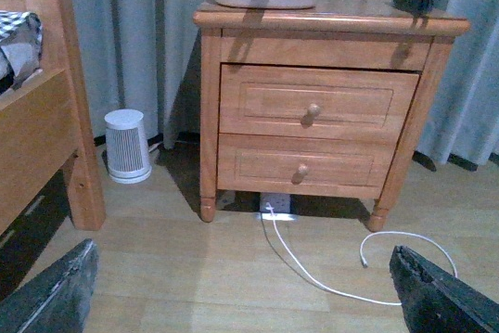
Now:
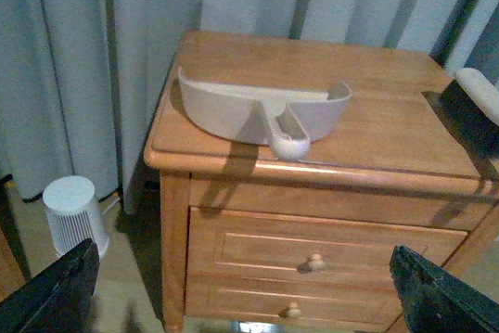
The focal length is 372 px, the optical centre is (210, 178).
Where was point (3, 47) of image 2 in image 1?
hidden
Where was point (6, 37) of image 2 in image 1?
hidden
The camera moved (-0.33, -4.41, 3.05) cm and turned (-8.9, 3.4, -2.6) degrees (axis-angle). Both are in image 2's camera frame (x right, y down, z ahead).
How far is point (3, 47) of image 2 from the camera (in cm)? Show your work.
Same point in image 1: hidden, so can't triangulate
Depth ≈ 68.4 cm
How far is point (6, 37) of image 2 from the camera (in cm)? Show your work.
Same point in image 1: hidden, so can't triangulate
Depth ≈ 67.7 cm
